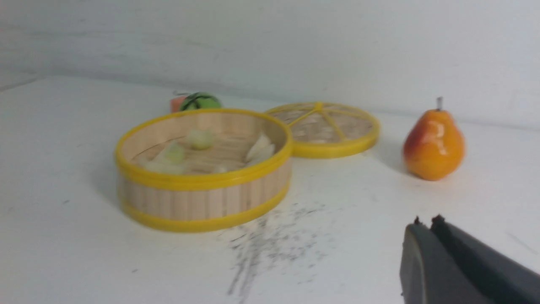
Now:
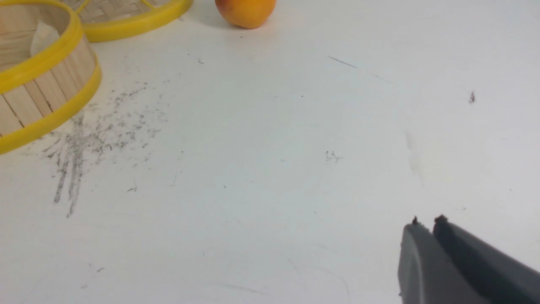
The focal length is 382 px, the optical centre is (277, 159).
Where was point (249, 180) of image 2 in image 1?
out of view
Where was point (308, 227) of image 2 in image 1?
out of view
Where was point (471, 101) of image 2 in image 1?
out of view
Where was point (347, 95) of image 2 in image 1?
hidden
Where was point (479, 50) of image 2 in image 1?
out of view
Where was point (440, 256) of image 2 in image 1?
on the gripper
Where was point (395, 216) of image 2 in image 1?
out of view
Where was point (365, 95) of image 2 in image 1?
hidden
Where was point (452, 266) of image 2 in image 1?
on the gripper
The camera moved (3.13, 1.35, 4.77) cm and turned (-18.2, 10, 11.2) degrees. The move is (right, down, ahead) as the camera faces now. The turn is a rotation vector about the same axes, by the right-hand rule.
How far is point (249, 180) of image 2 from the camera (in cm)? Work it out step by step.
Same point in image 1: out of view, so can't triangulate
Depth ≈ 30.3 cm
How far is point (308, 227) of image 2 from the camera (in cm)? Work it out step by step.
Same point in image 1: out of view, so can't triangulate
Depth ≈ 26.5 cm
